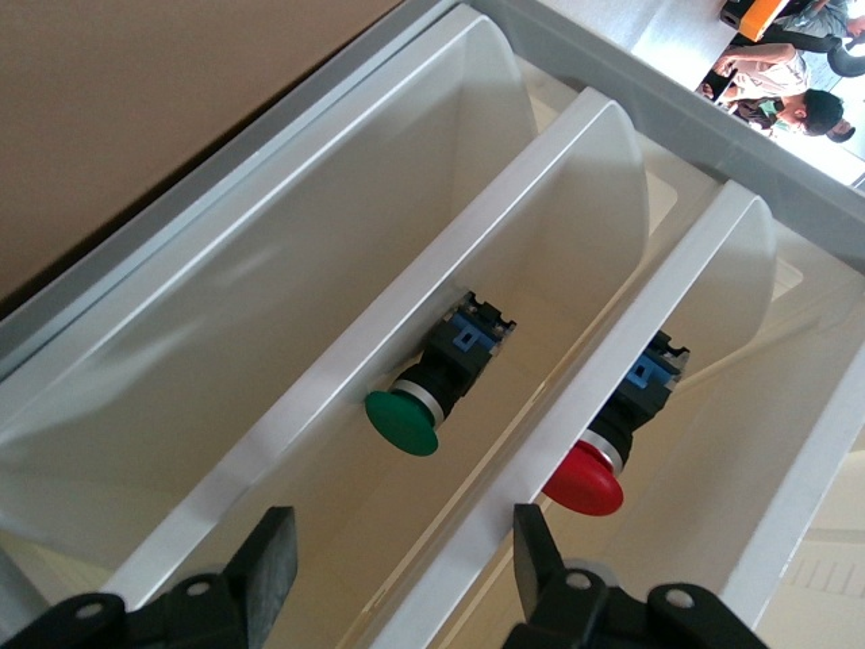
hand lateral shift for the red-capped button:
7cm to the right
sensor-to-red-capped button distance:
19cm
